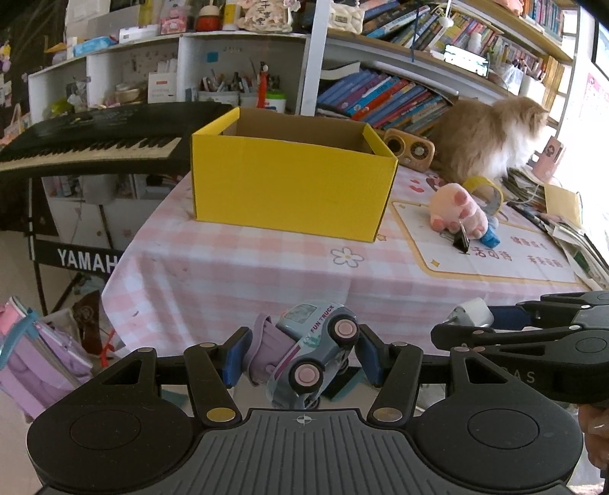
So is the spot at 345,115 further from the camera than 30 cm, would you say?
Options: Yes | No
Yes
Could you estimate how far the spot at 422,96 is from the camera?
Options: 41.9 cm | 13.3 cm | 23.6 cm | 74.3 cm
74.3 cm
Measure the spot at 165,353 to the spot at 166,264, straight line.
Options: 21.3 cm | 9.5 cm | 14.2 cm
21.3 cm
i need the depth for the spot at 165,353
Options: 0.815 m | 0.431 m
0.431 m
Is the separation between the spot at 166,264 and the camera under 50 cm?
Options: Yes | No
Yes
